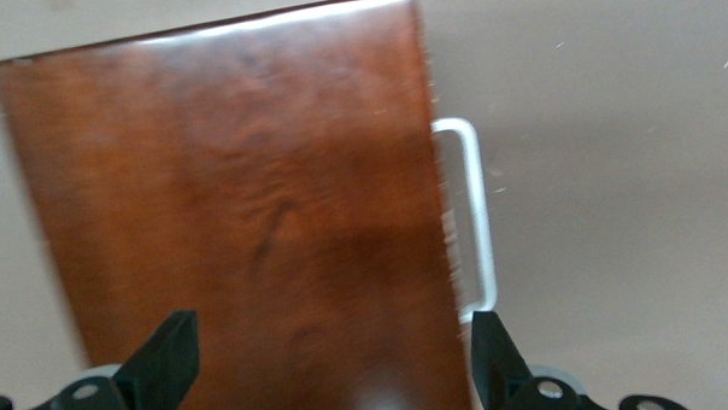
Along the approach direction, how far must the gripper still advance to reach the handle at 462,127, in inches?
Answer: 13.5
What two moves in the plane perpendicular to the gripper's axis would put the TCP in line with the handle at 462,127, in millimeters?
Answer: 116 to the right, then 61 up
